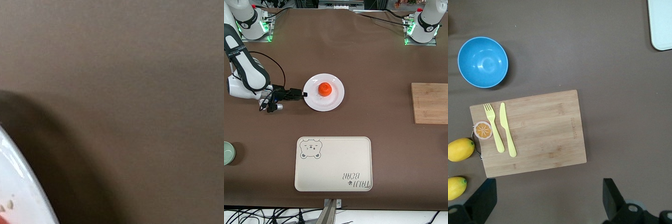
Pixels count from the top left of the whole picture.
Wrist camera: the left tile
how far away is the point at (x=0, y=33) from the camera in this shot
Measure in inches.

8.9 in

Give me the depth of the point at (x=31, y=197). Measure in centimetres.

22.0 cm

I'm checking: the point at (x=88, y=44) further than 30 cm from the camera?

no

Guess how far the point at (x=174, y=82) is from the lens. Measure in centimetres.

15.8 cm

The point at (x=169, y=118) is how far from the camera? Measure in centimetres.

16.2 cm

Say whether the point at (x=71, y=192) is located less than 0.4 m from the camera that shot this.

yes

